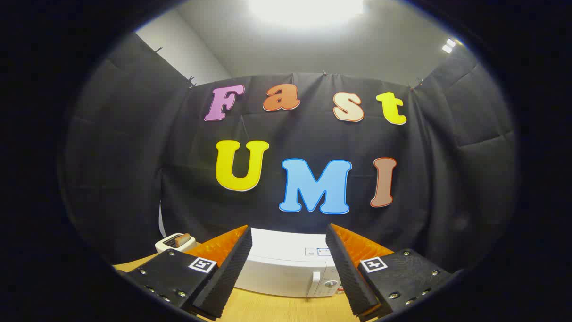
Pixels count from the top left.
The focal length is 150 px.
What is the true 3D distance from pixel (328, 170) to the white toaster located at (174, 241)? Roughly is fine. Around 82 centimetres
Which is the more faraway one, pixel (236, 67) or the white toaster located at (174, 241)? Pixel (236, 67)
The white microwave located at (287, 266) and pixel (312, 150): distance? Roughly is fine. Around 59 centimetres
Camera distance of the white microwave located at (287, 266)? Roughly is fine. Around 35 centimetres
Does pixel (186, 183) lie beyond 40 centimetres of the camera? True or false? True
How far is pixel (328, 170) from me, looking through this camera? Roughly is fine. Around 72 centimetres
